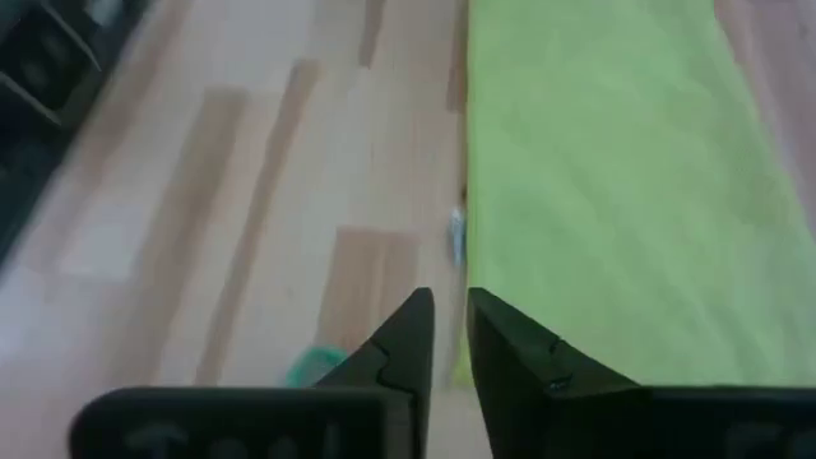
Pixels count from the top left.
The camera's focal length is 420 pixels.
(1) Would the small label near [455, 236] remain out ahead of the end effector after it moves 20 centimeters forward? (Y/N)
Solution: N
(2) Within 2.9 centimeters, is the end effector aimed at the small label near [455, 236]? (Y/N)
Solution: Y
